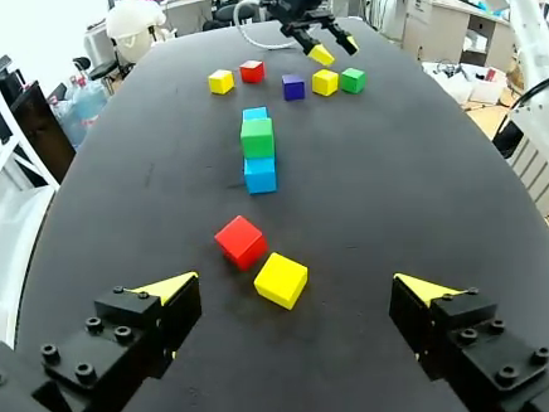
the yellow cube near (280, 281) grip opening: 0.035 metres
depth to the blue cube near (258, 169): 0.265 metres
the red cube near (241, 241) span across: 0.035 metres
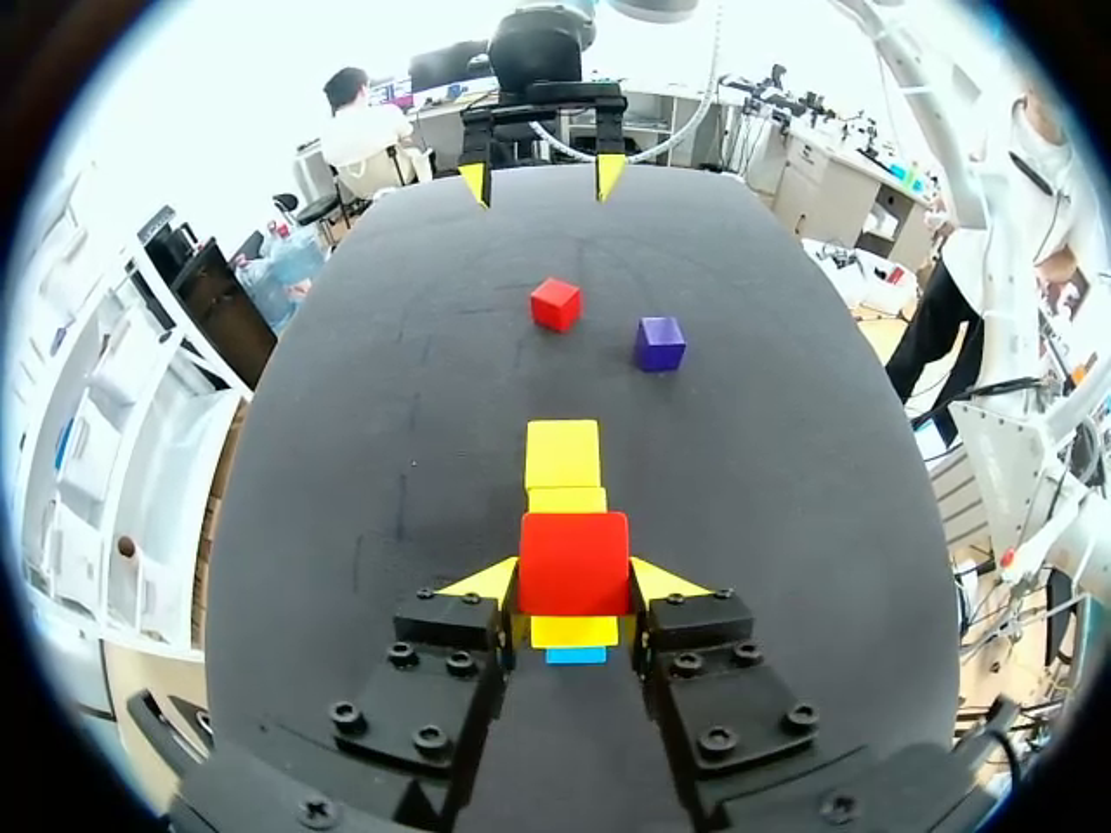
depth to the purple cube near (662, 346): 0.262 metres
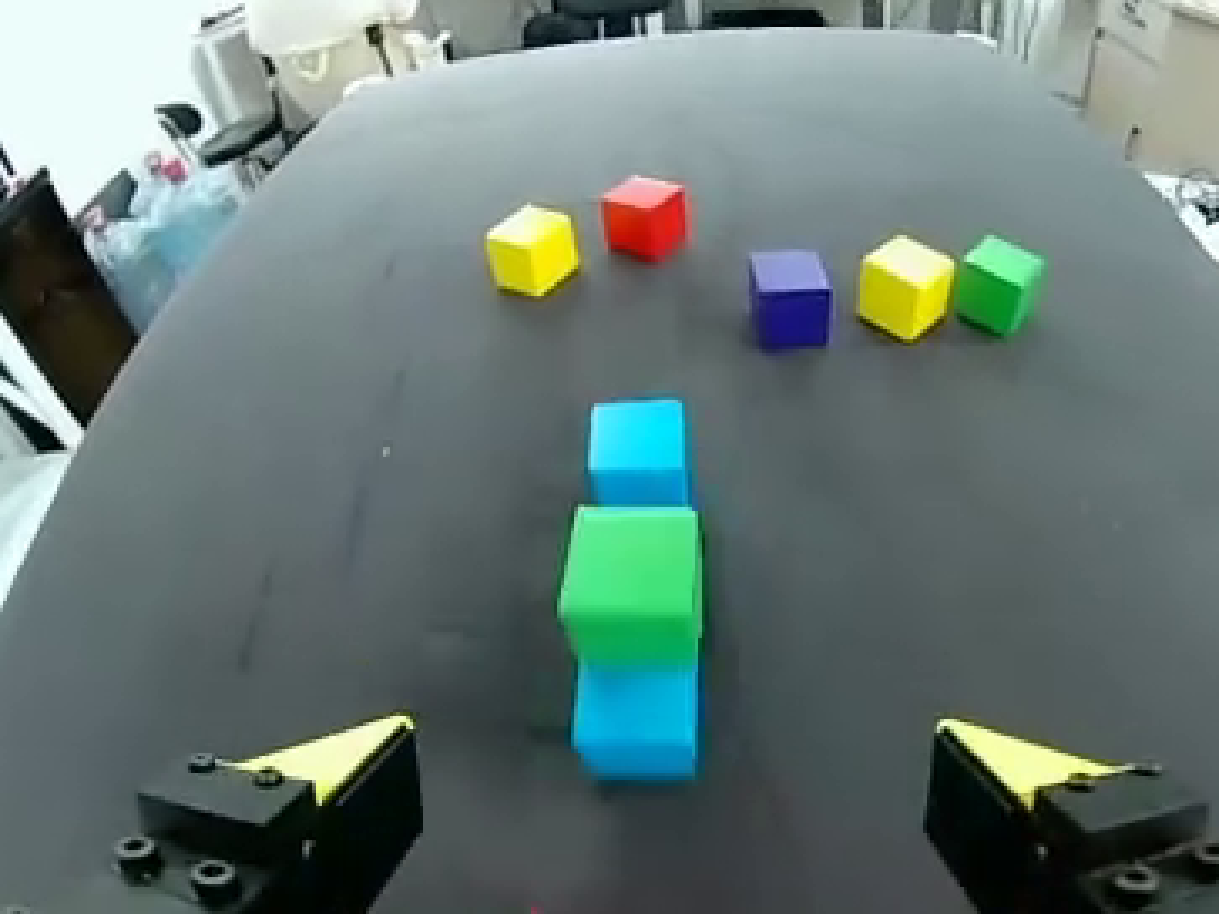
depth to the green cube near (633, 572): 0.164 metres
